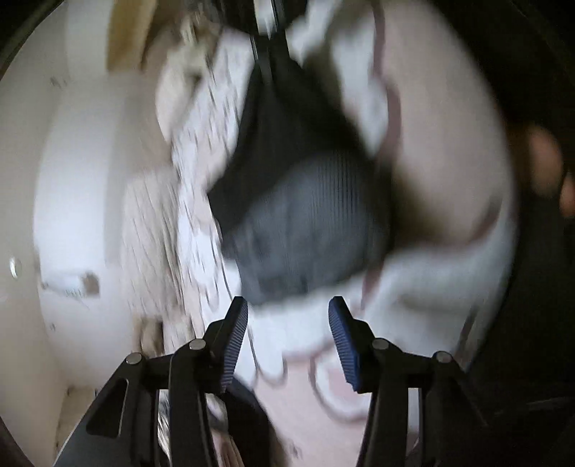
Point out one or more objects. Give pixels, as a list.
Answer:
- cuff (309, 230)

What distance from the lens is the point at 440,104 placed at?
93 mm

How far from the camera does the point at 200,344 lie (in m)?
0.078

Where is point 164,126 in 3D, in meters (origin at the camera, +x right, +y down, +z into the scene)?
(-0.528, -0.520, 0.754)

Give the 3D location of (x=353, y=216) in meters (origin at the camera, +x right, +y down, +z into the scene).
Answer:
(0.042, -0.018, 0.133)

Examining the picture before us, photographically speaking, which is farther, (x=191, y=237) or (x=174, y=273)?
(x=174, y=273)

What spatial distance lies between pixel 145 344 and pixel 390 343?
1.115 m

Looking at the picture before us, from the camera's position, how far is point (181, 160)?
76.5 centimetres

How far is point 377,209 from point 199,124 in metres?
0.631

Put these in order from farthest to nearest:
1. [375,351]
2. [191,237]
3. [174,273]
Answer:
[174,273] > [191,237] > [375,351]

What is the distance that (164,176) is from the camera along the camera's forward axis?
0.776 metres

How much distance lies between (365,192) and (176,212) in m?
0.829

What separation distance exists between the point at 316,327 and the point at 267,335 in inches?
4.21

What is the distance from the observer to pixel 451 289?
101 millimetres

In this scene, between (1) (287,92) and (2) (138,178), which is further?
(2) (138,178)

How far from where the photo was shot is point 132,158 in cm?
103.3

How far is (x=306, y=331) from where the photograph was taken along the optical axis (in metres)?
0.213

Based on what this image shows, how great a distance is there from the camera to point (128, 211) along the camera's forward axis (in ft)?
2.688
